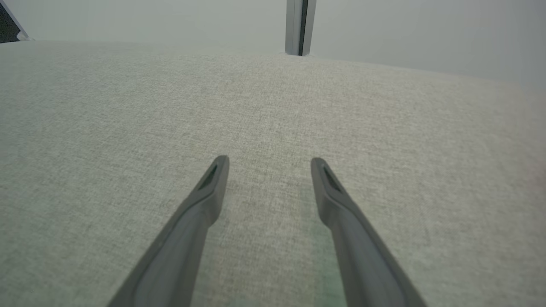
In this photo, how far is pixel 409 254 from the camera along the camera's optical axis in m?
0.10

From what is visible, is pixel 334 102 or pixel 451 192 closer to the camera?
pixel 451 192

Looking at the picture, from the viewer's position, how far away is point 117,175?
0.12 m

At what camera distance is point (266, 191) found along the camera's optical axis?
116 mm

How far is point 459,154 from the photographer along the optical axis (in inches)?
5.42

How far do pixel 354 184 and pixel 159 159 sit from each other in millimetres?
120

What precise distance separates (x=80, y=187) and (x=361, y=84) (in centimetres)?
23.5

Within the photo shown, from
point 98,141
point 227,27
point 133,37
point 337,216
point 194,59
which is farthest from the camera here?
point 133,37

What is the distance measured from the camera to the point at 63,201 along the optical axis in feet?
0.37

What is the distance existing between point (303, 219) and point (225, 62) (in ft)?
0.67

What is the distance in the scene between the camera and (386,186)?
11.9 cm

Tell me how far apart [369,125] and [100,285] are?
0.593 ft

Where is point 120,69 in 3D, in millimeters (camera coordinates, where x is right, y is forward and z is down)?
(-168, 226, -89)

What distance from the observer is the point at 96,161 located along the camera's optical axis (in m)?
0.13

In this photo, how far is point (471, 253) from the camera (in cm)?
9.4

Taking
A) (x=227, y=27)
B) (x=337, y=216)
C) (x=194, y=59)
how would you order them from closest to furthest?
(x=337, y=216) → (x=194, y=59) → (x=227, y=27)

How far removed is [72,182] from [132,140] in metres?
0.04

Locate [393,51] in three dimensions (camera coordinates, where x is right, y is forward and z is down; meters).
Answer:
(0.278, 0.470, -0.227)

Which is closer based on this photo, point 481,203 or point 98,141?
point 481,203

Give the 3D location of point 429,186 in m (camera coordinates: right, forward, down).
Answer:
(0.092, 0.120, 0.021)

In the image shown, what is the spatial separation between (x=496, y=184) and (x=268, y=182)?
0.456ft

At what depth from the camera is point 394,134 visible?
0.493 feet
